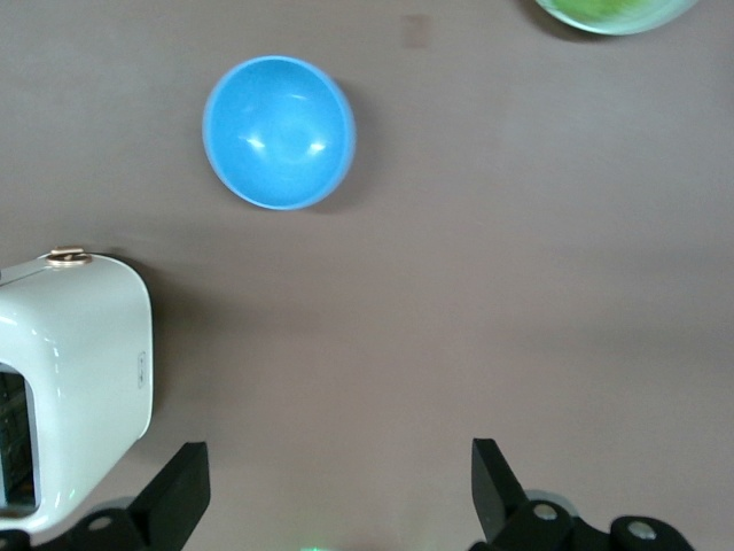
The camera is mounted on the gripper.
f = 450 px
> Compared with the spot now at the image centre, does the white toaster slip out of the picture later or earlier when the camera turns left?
later
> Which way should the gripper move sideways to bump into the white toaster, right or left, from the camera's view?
left
